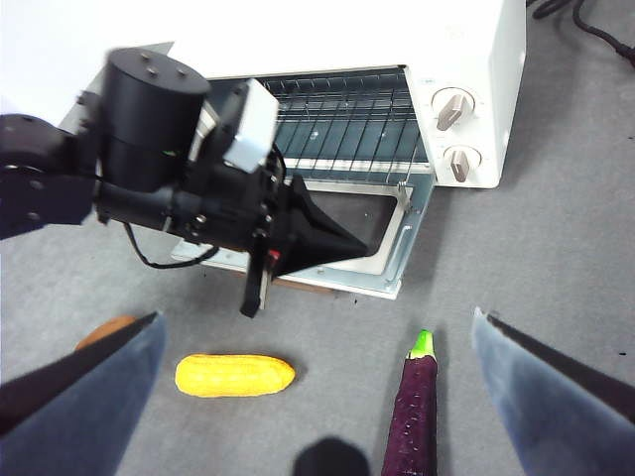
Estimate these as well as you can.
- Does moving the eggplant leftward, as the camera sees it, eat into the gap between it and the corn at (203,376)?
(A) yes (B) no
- (A)
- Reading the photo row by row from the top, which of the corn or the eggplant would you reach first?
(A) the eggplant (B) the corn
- (B)
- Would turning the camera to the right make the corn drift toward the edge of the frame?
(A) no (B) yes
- (B)
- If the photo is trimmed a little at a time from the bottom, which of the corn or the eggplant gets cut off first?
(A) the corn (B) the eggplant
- (B)
